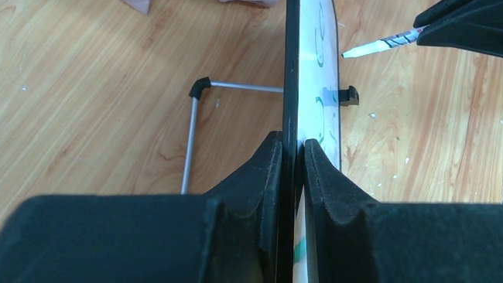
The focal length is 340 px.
end effector to the marker axial: 12.8 cm
the marker sideways correction: 8.5 cm to the right
